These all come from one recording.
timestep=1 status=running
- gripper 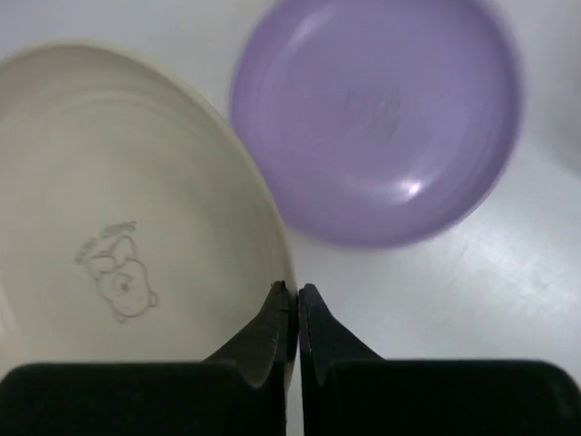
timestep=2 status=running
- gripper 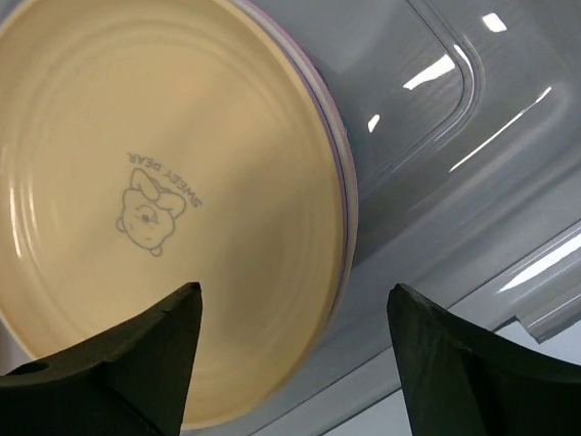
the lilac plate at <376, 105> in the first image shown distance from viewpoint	29.3 centimetres
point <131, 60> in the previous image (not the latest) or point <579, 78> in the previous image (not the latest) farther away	point <579, 78> in the previous image (not the latest)
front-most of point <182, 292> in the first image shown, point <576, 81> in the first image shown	point <182, 292> in the first image shown
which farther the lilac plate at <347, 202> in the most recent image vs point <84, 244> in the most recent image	point <84, 244> in the most recent image
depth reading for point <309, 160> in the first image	30.0 centimetres
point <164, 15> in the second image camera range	16.8 centimetres
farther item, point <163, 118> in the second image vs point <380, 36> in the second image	point <380, 36> in the second image
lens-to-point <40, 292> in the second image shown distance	22.0 centimetres
